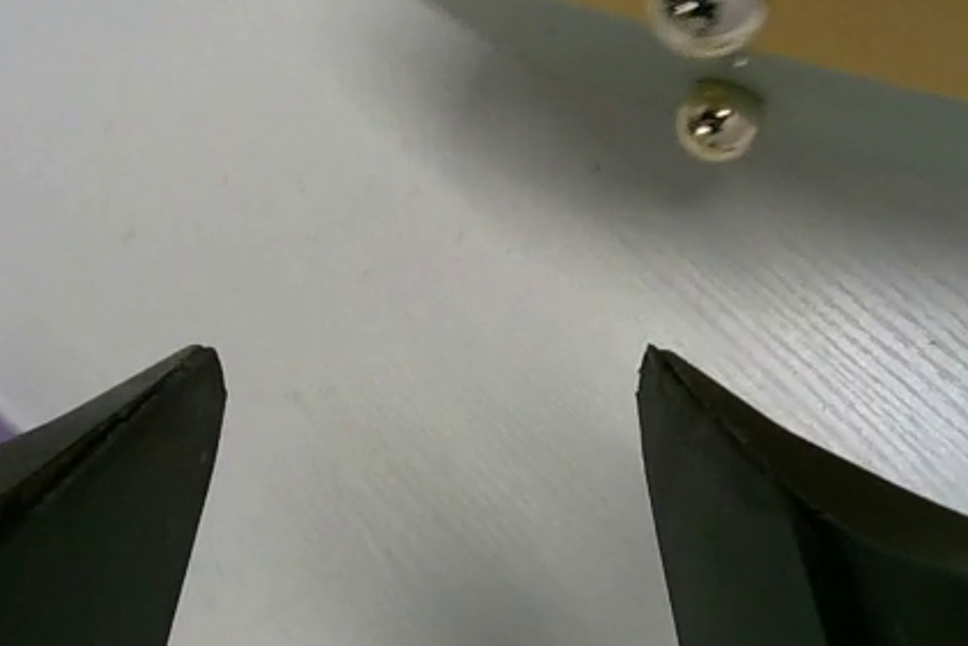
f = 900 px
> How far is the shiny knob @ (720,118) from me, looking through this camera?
233 mm
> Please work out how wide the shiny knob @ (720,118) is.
21 mm
